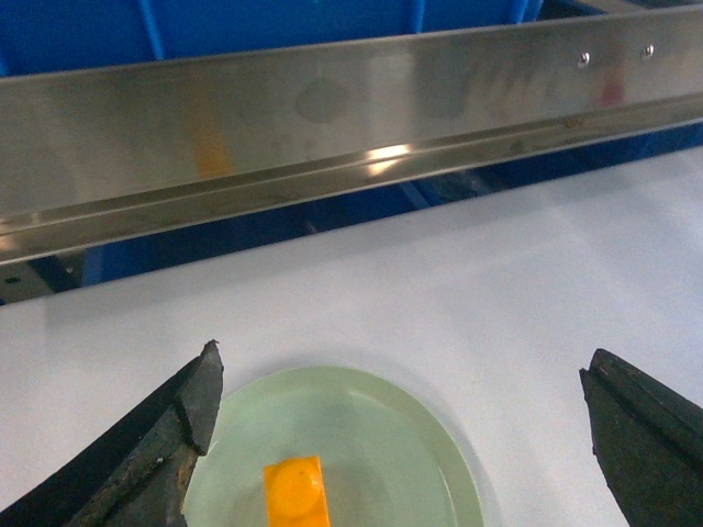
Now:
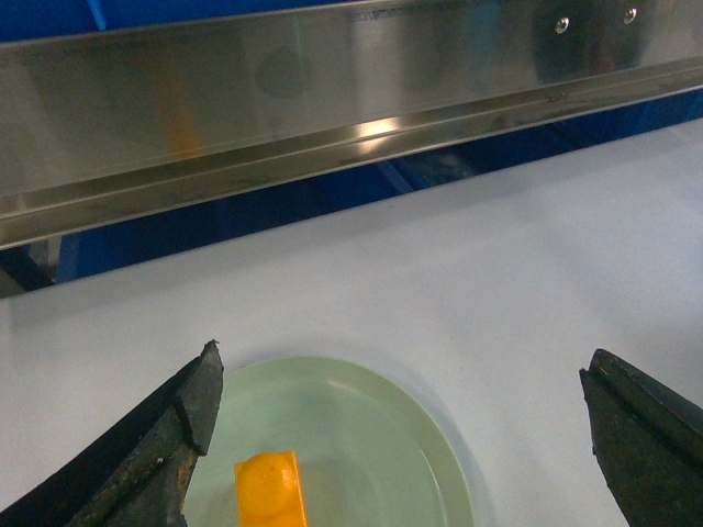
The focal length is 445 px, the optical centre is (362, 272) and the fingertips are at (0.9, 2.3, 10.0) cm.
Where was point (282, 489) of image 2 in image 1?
[310, 492]
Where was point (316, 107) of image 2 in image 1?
[348, 131]
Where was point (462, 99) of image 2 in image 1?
[483, 126]
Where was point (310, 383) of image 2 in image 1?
[330, 392]
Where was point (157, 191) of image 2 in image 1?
[182, 206]
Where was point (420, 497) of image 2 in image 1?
[432, 503]
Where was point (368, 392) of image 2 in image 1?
[384, 401]
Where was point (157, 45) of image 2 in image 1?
[195, 75]
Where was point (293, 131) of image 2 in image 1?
[325, 152]
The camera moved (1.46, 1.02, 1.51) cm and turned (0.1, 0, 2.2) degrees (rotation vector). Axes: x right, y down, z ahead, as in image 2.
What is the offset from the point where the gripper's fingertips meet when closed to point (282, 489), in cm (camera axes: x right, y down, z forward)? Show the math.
Same point in image 1: (310, 492)
Lens distortion: small
Without the rotation = (310, 492) rotated by (-0.1, 0, -2.2) degrees = (318, 495)
Parallax in x = 318 - 282 = 36 px
Pixels from centre = 318 - 362 = -44 px
Depth = (focal length * move right - pixels from centre * move ahead) / parallax = (445 * 1.46 - (-44) * 1.51) / 36 = (649.7 - (-66.44)) / 36 = 716.14 / 36 = 19.9 cm
Right of the camera = (x - centre x) * depth / focal length = (282 - 362) * 19.9 / 445 = -3.6 cm
Down from the camera = (y - centre y) * depth / focal length = (489 - 272) * 19.9 / 445 = 9.7 cm
Offset = (right, down, depth) - fingertips = (-3.6, 9.7, 19.9) - (0.9, 2.3, 10.0) = (-4.5, 7.4, 9.9) cm
Would the fingertips close on that exact spot? no
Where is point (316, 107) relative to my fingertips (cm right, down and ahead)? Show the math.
Same point in image 1: (348, 131)
Lens distortion: small
Without the rotation = (348, 131) rotated by (-0.1, 0, -2.2) degrees = (343, 132)
Parallax in x = 343 - 316 = 27 px
Pixels from centre = 343 - 362 = -19 px
Depth = (focal length * move right - pixels from centre * move ahead) / parallax = (445 * 1.46 - (-19) * 1.51) / 27 = (649.7 - (-28.69)) / 27 = 678.39 / 27 = 25.1 cm
Right of the camera = (x - centre x) * depth / focal length = (316 - 362) * 25.1 / 445 = -2.6 cm
Down from the camera = (y - centre y) * depth / focal length = (107 - 272) * 25.1 / 445 = -9.3 cm
Offset = (right, down, depth) - fingertips = (-2.6, -9.3, 25.1) - (0.9, 2.3, 10.0) = (-3.5, -11.6, 15.1) cm
Would the fingertips close on that exact spot? no
